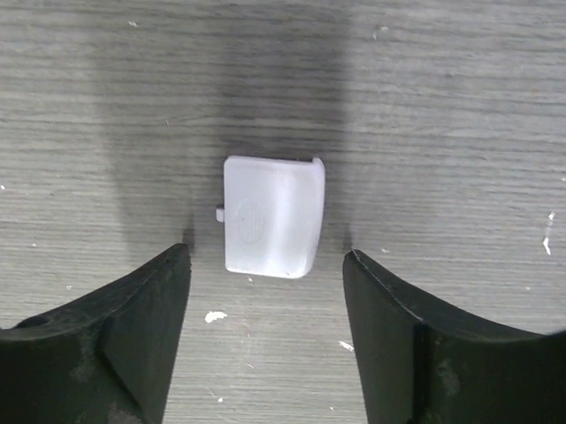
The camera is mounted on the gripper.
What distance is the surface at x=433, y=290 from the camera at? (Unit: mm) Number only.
168
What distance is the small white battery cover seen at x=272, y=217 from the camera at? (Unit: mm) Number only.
140
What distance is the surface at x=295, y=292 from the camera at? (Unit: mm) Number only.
166
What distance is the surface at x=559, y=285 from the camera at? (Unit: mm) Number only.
169
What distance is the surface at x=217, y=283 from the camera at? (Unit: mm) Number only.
162
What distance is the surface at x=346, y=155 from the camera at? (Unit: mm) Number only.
135
